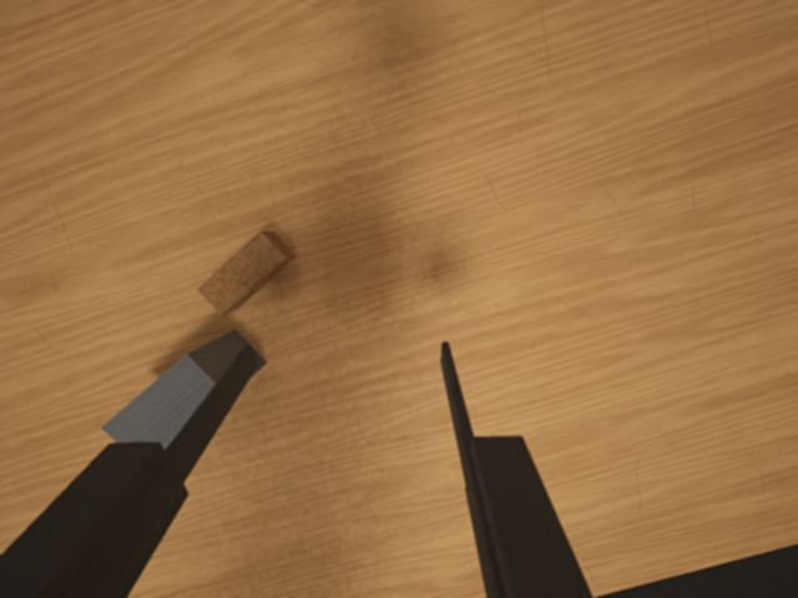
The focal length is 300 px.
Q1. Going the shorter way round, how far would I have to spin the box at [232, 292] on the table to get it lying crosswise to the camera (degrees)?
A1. 40

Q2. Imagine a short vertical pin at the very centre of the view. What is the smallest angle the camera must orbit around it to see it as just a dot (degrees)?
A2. 10

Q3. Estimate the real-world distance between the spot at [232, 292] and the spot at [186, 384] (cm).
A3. 5.5

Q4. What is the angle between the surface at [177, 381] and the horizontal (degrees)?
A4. 0

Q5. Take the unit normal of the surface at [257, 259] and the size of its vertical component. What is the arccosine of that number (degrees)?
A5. 0

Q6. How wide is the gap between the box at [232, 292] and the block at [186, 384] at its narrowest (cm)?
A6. 1.4

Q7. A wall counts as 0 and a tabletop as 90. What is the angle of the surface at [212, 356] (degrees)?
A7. 0

